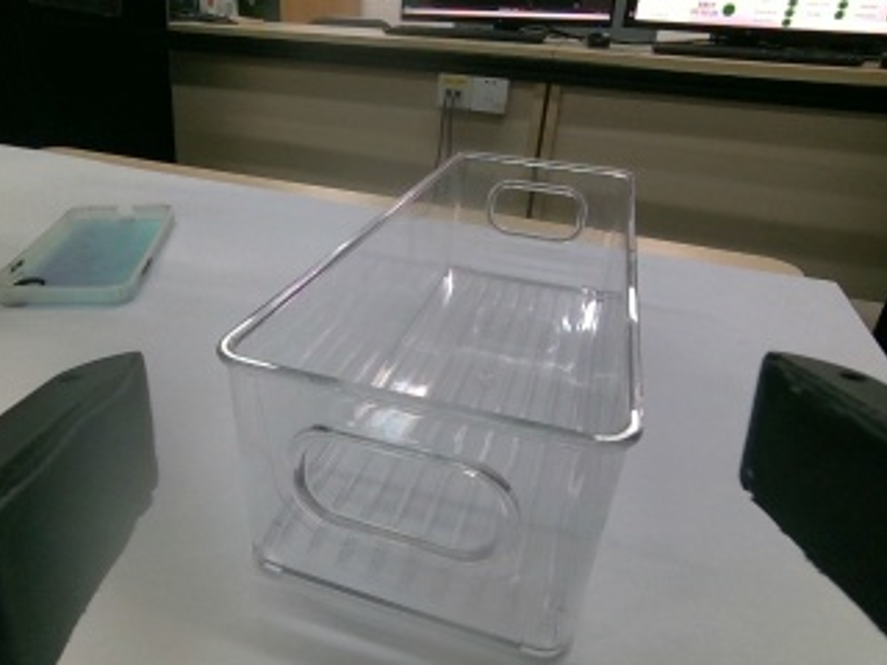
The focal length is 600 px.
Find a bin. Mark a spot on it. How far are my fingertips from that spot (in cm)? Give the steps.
Where the fingertips would meet: pixel (440, 366), depth ≈ 11.2 cm
Bin: pixel (458, 375), depth ≈ 27.5 cm
Forward = object depth - fingertip depth = 27.5 - 11.2 = 16.3 cm
Right of the fingertips ≈ 2.1 cm
Down from the fingertips ≈ 1.4 cm
Total distance = √(forward² + right² + down²) = √(16.3² + 2.1² + 1.4²) = 16.5 cm
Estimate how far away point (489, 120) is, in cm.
148.6
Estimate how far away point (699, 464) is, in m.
0.230
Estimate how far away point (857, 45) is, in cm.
141.0
